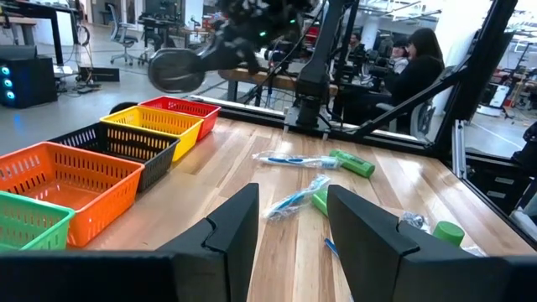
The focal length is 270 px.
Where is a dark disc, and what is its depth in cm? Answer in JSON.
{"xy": [172, 78], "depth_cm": 47.1}
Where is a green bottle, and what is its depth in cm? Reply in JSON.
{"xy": [355, 164], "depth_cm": 56.4}
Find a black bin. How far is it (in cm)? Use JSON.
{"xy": [138, 146], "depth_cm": 46.7}
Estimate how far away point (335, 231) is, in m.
0.10
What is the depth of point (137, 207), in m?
0.36
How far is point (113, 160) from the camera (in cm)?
35.4
